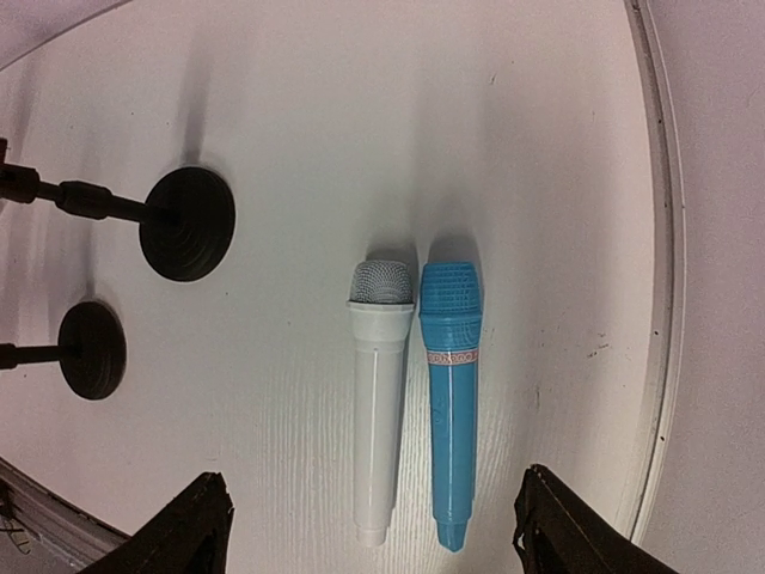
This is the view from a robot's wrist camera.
- L/R offset to the blue plastic microphone located at (452, 396) from the tips? Answer in m. Roughly is fine.
- Should be 0.06 meters right.
- Is the fingertip distance to the white plastic microphone located at (380, 396) shorter than 0.47 meters?
- yes
- How far does the hand need to go straight ahead to be even with the blue plastic microphone located at (452, 396)? Answer in m. Roughly is fine.
- About 0.15 meters along the axis.
